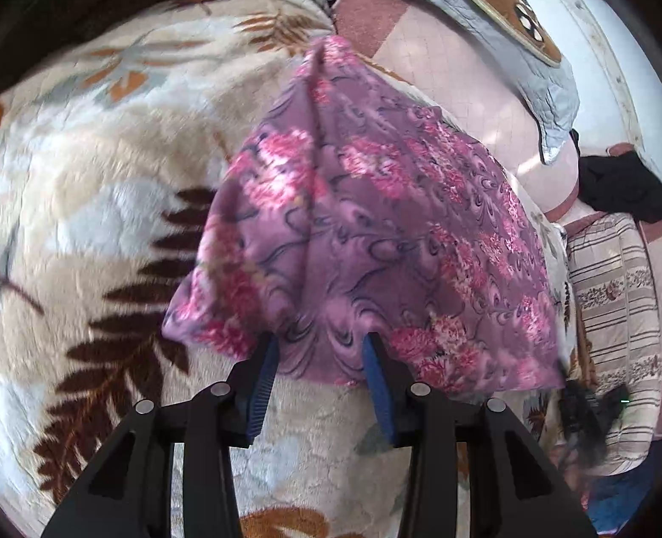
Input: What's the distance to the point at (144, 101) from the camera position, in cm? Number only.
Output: 9.5
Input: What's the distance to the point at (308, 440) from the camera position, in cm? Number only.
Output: 10.0
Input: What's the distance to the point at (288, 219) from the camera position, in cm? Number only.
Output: 12.3
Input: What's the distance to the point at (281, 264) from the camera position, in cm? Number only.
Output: 11.6
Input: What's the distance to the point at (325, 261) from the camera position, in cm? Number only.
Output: 12.9
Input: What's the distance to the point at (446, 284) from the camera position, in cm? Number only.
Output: 16.8
